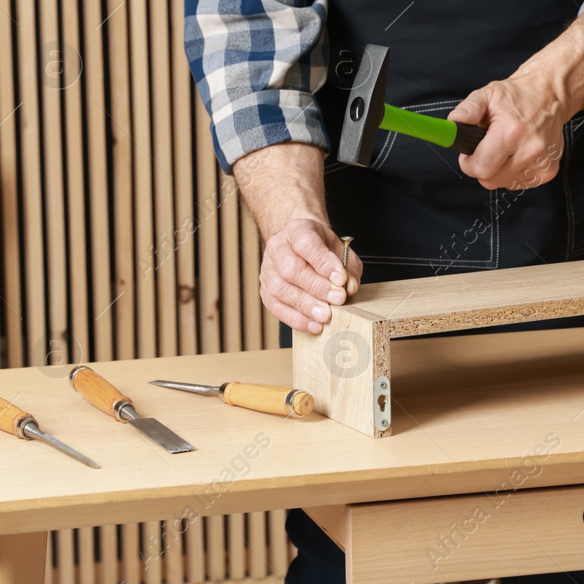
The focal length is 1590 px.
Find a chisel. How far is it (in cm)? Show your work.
Position in the image: (252, 395)
Edge pixels: (151, 382), (314, 405)
Apparent span = sqrt((314 - 151)^2 + (405 - 382)^2) = 165 px
Actual span ≈ 19.0 cm
Depth = focal length * actual span / apparent span = 1590 * 19.0 / 165 = 183.1 cm
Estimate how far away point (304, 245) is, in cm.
190.6
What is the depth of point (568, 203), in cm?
223.1
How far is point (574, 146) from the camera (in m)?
2.221
